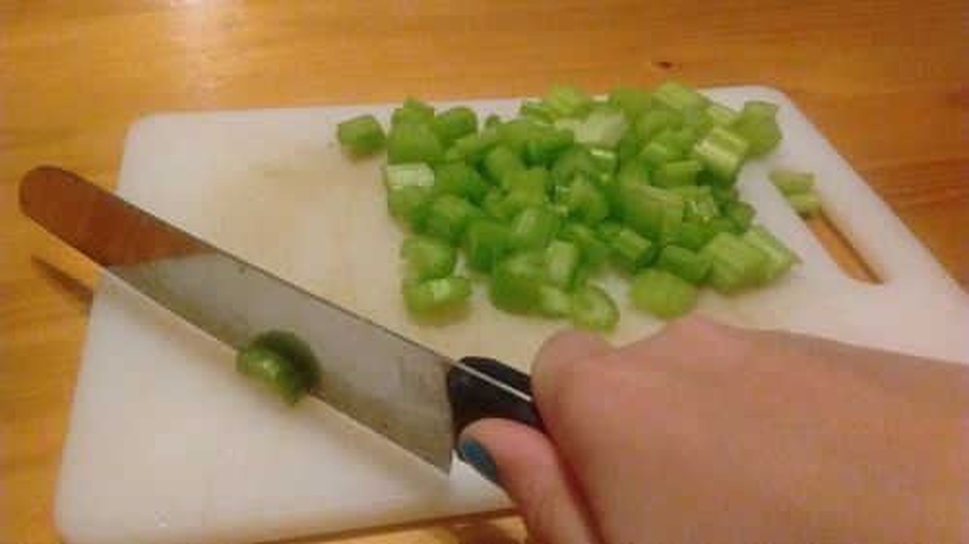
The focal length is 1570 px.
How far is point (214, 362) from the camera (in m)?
0.60
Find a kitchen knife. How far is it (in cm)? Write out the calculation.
Pixel: (272, 302)
Opposite edges: (20, 190), (539, 426)
Apparent size = √((539 − 20)² + (426 − 190)²) = 570 px
Real size ≈ 20.8 cm
Distance from the camera = focal length × real size / apparent size = 1570 × 20.8 / 570 = 57.3 cm
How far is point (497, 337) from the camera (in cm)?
63.2
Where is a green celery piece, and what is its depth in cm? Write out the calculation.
Pixel: (435, 293)
Opposite edges: (404, 299), (469, 287)
Apparent size = √((469 − 404)² + (299 − 287)²) = 66 px
Real size ≈ 2.7 cm
Distance from the camera = focal length × real size / apparent size = 1570 × 2.7 / 66 = 64.2 cm
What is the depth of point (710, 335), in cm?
48.1
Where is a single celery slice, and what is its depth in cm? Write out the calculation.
Pixel: (280, 364)
Opposite edges: (243, 349), (318, 380)
Apparent size = √((318 − 243)² + (380 − 349)²) = 81 px
Real size ≈ 3.0 cm
Distance from the camera = focal length × real size / apparent size = 1570 × 3.0 / 81 = 58.1 cm
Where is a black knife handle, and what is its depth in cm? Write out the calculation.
Pixel: (491, 393)
Opposite edges: (448, 380), (537, 411)
Apparent size = √((537 − 448)² + (411 − 380)²) = 94 px
Real size ≈ 3.1 cm
Distance from the camera = focal length × real size / apparent size = 1570 × 3.1 / 94 = 51.8 cm
